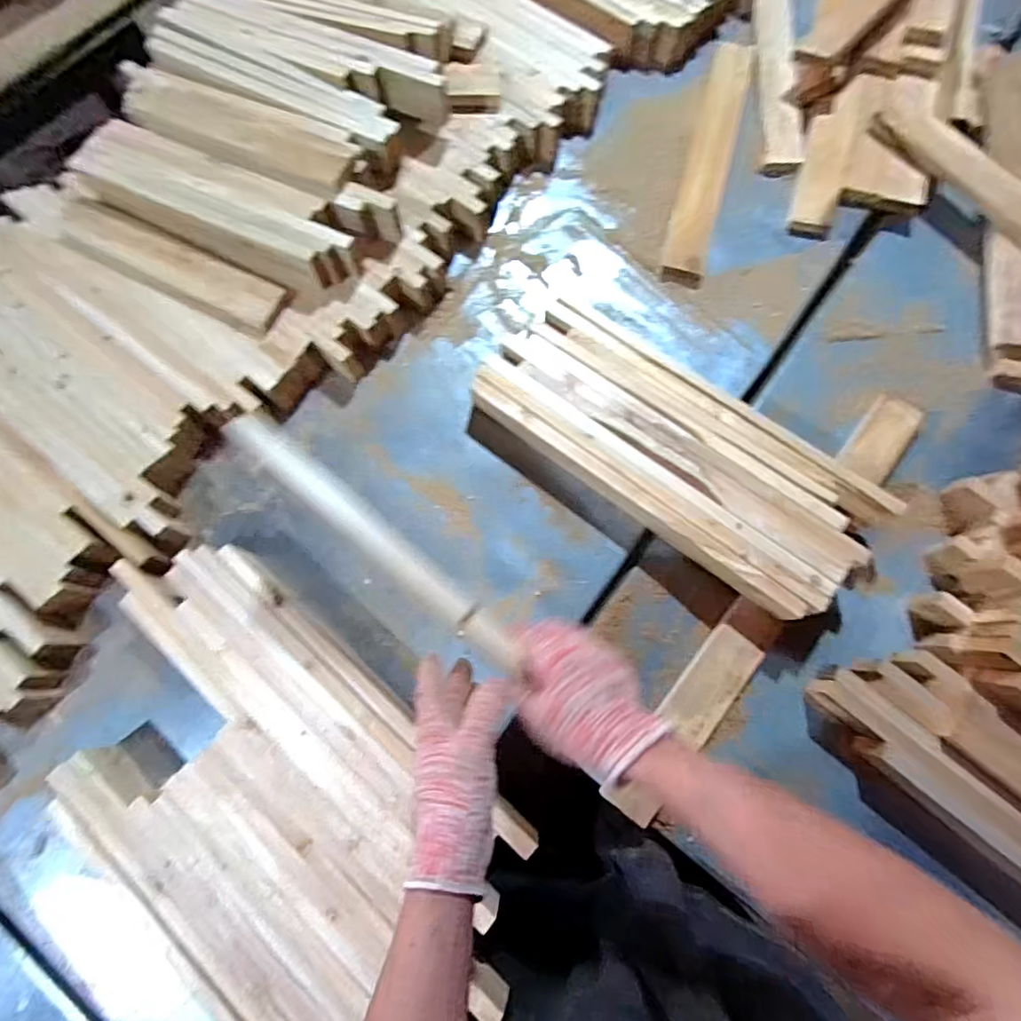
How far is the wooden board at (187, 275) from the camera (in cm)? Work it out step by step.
Edges: (59, 215), (277, 318)
Real size: about 33.2 cm
Size in pixels = sqrt((277 - 59)^2 + (318 - 215)^2) = 241 px
Focal length: about 540 px
Depth = focal length * real size / size in pixels = 540 * 33.2 / 241 = 74.4 cm
